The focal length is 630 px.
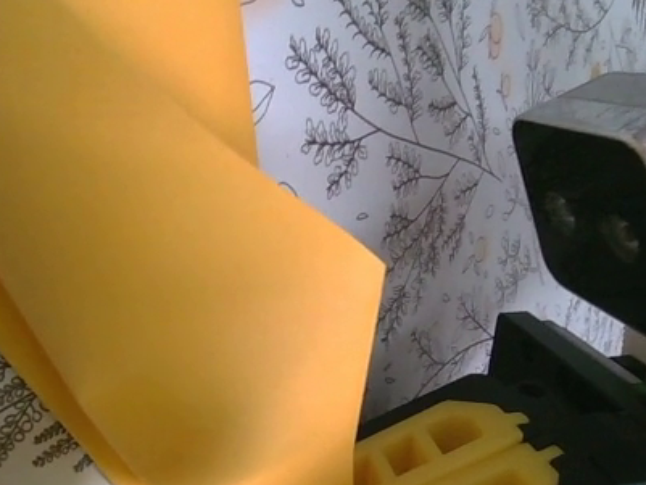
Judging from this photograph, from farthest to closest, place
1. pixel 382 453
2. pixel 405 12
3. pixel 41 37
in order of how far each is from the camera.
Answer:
pixel 405 12 > pixel 382 453 > pixel 41 37

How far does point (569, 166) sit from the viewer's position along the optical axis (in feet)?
0.389

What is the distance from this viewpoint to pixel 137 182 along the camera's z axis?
0.076 meters

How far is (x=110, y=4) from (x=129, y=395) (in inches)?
2.04

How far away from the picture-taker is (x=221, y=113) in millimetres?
102

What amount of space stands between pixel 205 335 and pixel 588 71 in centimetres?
27.1

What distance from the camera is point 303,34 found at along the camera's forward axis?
0.127 meters

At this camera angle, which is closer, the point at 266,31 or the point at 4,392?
the point at 4,392

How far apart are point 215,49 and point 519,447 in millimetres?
94

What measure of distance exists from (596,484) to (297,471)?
0.179ft

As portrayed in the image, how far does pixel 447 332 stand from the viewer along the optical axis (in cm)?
20.0

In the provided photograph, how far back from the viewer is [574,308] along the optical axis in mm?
333

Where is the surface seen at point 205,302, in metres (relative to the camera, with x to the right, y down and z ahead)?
(-0.016, 0.008, 0.084)

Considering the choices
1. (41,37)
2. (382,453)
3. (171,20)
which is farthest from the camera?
(382,453)

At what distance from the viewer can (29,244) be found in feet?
0.237

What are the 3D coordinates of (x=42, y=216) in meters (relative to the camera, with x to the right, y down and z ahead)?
(-0.033, -0.003, 0.071)

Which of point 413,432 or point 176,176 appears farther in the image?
point 413,432

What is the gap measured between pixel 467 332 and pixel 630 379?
2.93 inches

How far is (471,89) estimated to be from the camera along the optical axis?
195mm

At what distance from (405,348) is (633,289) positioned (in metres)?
0.073

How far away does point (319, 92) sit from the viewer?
0.436 ft

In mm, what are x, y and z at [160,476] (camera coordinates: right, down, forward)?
(-26, 37, 95)
